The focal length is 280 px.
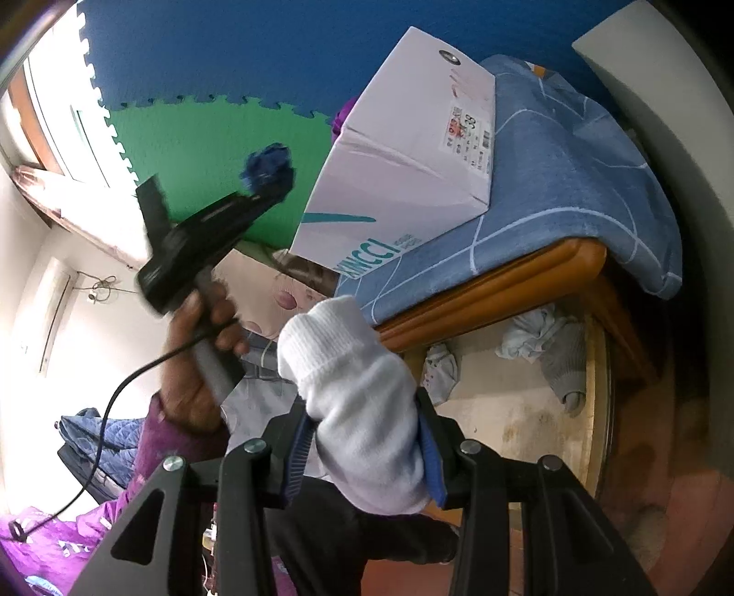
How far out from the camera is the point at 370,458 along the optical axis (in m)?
0.091

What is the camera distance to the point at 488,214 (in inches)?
6.65

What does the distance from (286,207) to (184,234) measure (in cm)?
66.3

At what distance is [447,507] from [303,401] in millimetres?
68

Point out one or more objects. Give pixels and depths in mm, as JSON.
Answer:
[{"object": "rolled white sock", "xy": [353, 398], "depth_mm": 100}, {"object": "wooden drawer", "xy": [597, 390], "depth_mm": 181}, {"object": "grey garment", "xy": [566, 366], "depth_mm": 239}]

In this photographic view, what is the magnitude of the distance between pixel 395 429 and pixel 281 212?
2.778 feet

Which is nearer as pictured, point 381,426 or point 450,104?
point 381,426

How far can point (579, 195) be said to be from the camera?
0.108 meters

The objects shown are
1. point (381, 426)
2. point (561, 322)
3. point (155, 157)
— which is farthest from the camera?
point (155, 157)

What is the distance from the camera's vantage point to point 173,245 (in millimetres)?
182

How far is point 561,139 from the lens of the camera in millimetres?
131

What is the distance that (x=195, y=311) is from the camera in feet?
0.682

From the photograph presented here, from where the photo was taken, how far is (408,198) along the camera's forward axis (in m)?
0.192

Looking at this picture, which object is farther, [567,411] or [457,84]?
[567,411]

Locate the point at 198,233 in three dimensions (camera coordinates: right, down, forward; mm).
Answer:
(-132, -68, 192)

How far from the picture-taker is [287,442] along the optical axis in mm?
85

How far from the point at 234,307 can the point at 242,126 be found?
0.510 metres

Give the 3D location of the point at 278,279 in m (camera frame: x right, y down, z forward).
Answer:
(-0.277, -0.125, 0.900)
